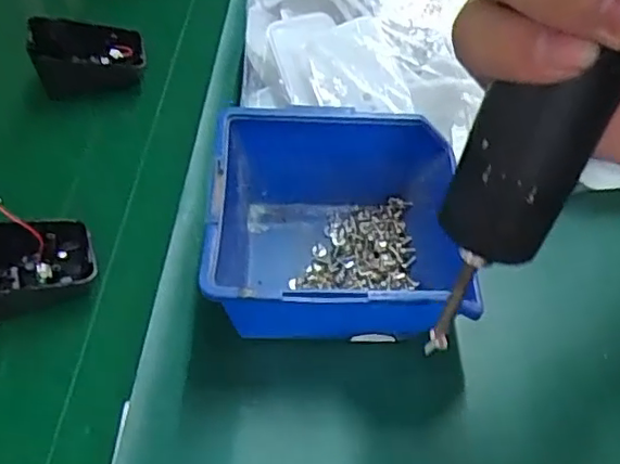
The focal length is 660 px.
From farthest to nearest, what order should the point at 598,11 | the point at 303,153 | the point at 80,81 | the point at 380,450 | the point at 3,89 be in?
the point at 3,89
the point at 80,81
the point at 303,153
the point at 380,450
the point at 598,11

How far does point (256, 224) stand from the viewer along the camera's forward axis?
36.4 centimetres

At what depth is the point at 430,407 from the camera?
30.6 cm

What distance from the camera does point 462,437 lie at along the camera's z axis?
302 mm

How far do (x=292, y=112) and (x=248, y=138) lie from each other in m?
0.028

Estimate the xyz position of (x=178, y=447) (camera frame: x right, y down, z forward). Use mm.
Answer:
(-58, 96, 298)

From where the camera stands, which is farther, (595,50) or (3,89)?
(3,89)

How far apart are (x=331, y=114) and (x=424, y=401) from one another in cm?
14.8

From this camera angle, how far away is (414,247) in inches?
13.59

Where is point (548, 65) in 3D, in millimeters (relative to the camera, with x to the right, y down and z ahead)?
(58, -41, 158)

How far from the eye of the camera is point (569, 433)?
304mm

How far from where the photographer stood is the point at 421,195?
1.165 feet

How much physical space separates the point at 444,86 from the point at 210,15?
0.302 m

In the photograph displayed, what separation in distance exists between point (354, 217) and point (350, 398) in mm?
104

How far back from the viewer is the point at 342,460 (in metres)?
0.296

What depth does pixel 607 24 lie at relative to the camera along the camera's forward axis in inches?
5.86

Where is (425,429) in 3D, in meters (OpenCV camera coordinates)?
(0.053, 0.091, 0.302)

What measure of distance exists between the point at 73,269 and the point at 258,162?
11.1 centimetres

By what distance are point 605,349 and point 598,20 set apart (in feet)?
0.717

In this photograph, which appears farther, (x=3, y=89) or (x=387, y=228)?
(x=3, y=89)

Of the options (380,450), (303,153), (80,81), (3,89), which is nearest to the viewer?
(380,450)

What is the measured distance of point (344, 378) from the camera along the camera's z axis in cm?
31.2
